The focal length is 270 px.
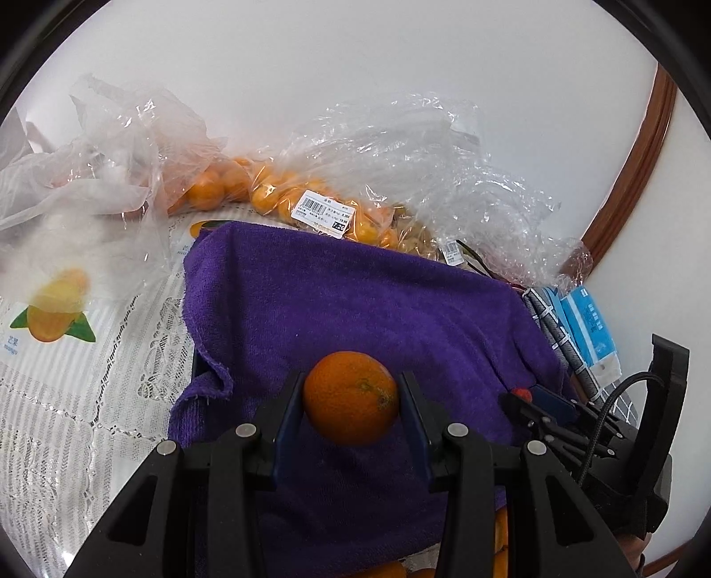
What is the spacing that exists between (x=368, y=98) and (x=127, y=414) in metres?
0.385

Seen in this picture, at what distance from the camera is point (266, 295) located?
0.601 feet

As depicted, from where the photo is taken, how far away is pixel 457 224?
333 mm

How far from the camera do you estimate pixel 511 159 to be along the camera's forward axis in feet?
1.136

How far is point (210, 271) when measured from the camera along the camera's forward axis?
0.142 meters

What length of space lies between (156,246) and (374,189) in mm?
245

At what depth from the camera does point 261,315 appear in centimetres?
17.3

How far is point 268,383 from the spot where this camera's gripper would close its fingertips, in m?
0.048

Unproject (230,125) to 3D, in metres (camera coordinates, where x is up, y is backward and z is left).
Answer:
(0.227, -0.259, 0.150)

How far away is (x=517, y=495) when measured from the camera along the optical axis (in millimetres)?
54

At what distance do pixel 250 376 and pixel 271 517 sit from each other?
7.7 cm

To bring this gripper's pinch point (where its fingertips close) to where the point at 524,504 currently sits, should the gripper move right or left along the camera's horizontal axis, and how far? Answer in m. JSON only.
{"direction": "right", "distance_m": 0.047}

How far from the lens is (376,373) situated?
111 mm

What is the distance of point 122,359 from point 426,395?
20.0 centimetres

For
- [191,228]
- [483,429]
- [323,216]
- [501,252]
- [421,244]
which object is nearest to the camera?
[483,429]

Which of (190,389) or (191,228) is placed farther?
(191,228)

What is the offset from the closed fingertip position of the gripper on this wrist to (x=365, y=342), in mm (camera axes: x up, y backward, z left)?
(11, -63, -11)

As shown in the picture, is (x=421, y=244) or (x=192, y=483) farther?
(x=421, y=244)

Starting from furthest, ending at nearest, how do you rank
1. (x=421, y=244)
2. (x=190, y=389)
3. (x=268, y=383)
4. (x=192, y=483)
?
(x=421, y=244) → (x=268, y=383) → (x=190, y=389) → (x=192, y=483)

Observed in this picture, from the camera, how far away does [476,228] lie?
0.358 metres

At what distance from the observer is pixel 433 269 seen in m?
0.257

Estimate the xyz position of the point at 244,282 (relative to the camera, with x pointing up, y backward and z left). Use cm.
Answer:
(1.8, -17.4, 7.2)

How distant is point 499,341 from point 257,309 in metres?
0.233

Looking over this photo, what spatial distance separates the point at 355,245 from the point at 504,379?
0.182 m

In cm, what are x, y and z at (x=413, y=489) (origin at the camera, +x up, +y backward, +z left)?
(-10.4, -12.9, -3.6)

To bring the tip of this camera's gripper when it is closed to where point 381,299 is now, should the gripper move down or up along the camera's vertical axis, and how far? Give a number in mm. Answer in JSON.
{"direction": "up", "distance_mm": 42}

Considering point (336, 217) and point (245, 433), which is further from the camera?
point (336, 217)
